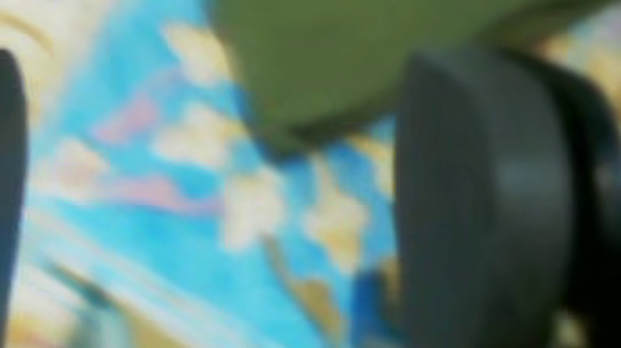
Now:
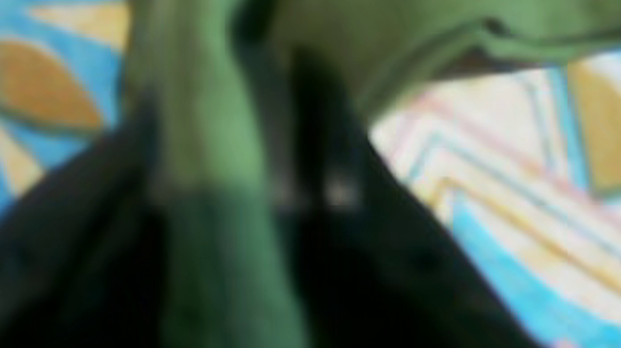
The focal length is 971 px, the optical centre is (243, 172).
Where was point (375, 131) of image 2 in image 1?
out of view
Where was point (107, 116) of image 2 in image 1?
out of view
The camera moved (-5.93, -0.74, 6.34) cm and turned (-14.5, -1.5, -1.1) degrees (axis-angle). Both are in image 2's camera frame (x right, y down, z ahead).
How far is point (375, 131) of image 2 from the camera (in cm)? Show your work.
Match in image 1: out of view, so can't triangulate
Depth by eye: about 12.4 cm
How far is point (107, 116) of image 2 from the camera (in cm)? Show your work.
Match in image 1: out of view, so can't triangulate
Depth by eye: about 12.4 cm
